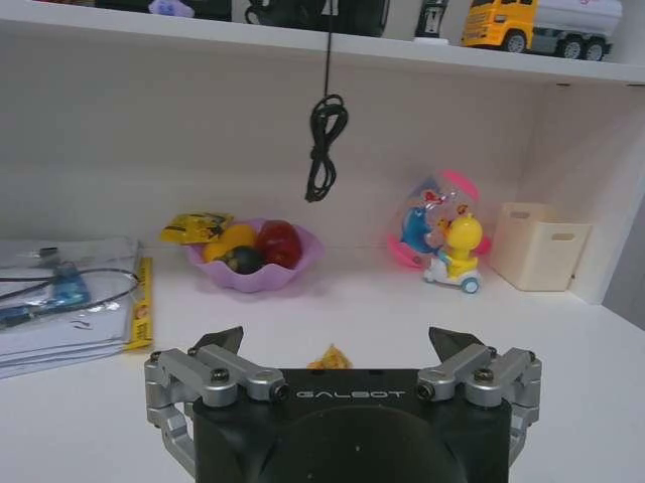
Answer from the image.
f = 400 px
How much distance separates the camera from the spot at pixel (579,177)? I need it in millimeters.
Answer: roughly 641 mm
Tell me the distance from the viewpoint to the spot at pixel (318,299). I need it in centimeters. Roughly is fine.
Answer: roughly 57 cm
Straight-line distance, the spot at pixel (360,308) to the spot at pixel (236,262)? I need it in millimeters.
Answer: roughly 186 mm
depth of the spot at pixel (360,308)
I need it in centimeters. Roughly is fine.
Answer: roughly 55 cm
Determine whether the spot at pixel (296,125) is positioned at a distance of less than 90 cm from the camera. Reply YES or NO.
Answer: YES
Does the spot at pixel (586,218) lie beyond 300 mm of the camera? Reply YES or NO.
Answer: YES
